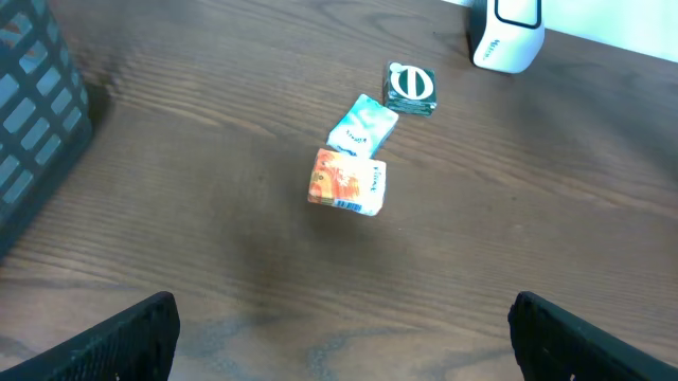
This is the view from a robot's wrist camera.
Suppose the planner mirrors the frame horizontally. Which side, right or left, holds the white scanner?
1. right
2. left

2

Someone told to hand over the left one of the orange snack packet near [346, 186] and the white scanner, as seen in this photo, gives the orange snack packet near [346, 186]. Was that wrong?
1. no
2. yes

1

